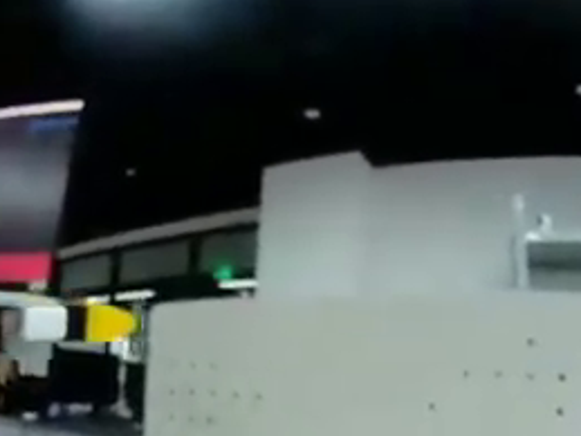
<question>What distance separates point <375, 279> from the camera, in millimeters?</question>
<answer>Roughly 3048 mm.</answer>
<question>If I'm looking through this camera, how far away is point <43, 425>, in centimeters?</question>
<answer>The camera is 230.3 cm from point <43, 425>.</answer>
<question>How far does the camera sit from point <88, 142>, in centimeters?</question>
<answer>330.9 cm.</answer>
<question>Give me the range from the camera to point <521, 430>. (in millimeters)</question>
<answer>Estimated at 297 mm.</answer>
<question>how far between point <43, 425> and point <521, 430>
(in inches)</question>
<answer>Roughly 108.7 in in a straight line.</answer>
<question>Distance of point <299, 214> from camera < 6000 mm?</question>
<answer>yes</answer>
